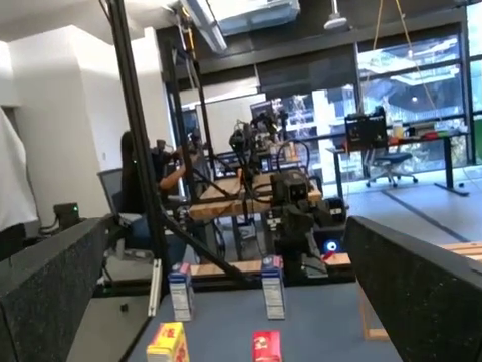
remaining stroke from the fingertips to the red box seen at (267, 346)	25 centimeters.
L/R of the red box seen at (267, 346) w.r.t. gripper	Right.
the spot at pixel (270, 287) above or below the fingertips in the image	Below.
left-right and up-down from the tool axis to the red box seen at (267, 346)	8 centimeters right / 33 centimeters down.
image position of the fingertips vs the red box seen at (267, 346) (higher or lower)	Higher.
